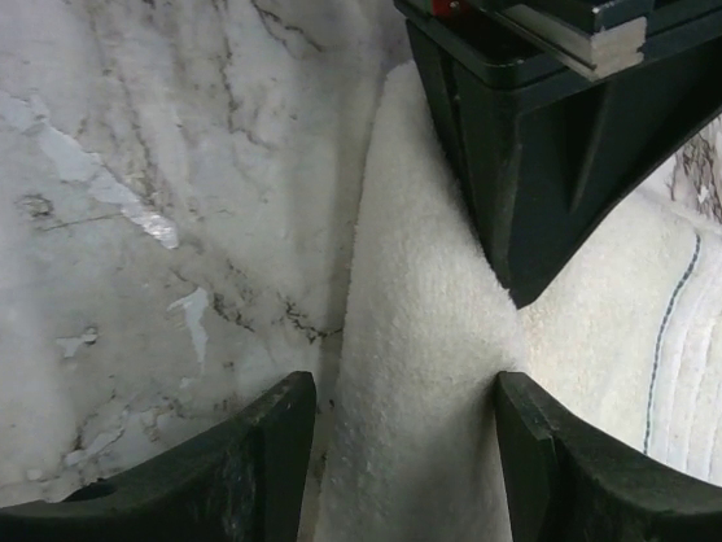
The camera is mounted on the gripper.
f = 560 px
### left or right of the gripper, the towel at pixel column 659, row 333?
right

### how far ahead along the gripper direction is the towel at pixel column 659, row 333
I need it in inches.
approximately 1.9 inches

